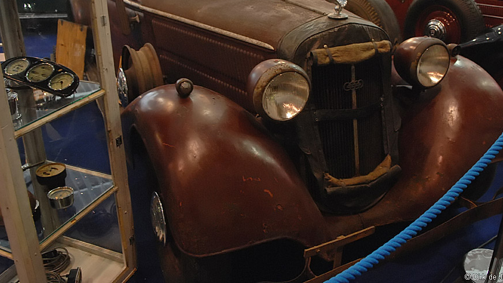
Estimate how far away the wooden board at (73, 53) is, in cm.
241.2
